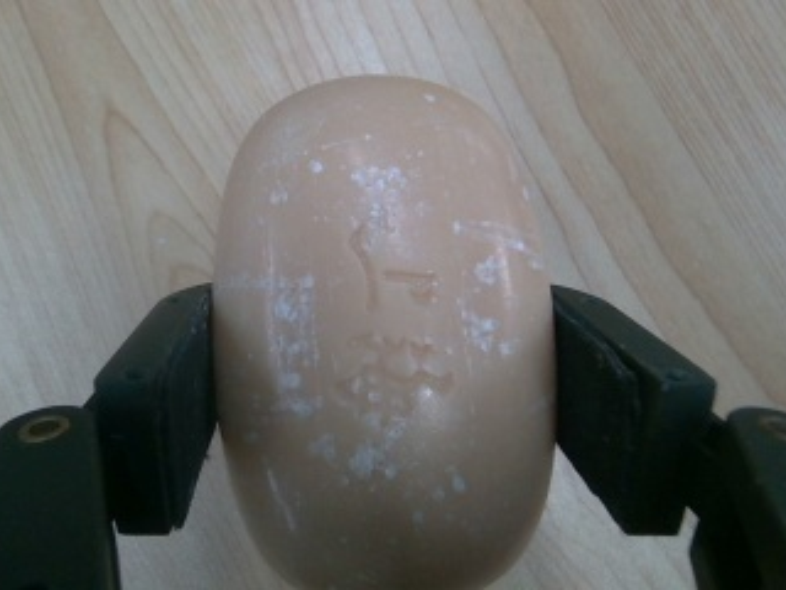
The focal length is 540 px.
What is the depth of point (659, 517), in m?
0.069
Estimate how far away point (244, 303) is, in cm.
7.4
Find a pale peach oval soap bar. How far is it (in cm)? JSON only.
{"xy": [384, 313], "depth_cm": 7.0}
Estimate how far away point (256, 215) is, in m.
0.075
